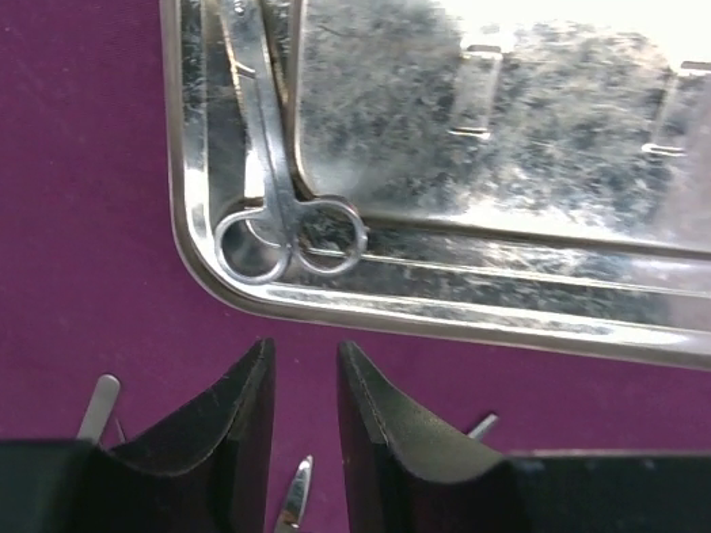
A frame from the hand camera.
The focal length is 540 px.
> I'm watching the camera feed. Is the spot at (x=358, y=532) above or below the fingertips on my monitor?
below
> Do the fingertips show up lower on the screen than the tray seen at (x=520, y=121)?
yes
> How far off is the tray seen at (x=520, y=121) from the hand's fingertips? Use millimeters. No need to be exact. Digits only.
96
